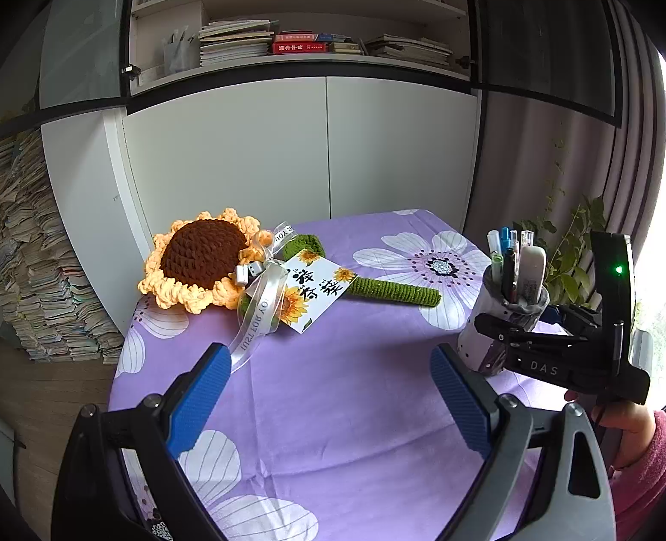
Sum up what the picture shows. A gripper with blue pads faces a purple-covered table holding a crocheted sunflower and a cup of pens.
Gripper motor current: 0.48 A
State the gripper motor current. 0.48 A
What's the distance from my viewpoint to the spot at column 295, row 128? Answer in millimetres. 574 millimetres
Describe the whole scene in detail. A crocheted sunflower with a ribbon and a printed card lies on a table covered in a purple floral cloth, with a cup of pens to its right. Two black gripper jaws with blue pads reach in from the bottom, and a hand on the right holds another black device. Behind the table are white cabinets with books and papers on a shelf, a tall stack of papers on the left, and a curtain and a leafy plant on the right.
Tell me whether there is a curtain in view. Yes, a curtain hangs on the right side of the photo.
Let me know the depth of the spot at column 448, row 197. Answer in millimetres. 833 millimetres
